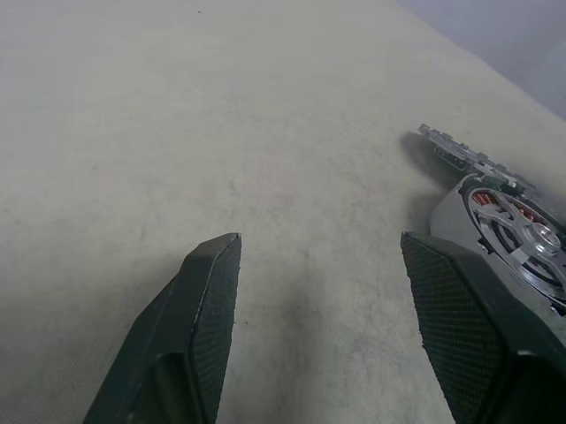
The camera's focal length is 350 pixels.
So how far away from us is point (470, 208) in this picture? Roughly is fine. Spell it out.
seventeen centimetres
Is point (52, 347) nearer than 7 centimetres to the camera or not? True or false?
false
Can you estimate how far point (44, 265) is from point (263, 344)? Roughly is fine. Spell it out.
seven centimetres
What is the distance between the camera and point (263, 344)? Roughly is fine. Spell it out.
eleven centimetres
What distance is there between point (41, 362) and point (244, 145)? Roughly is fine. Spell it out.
thirteen centimetres
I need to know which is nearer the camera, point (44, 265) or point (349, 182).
point (44, 265)
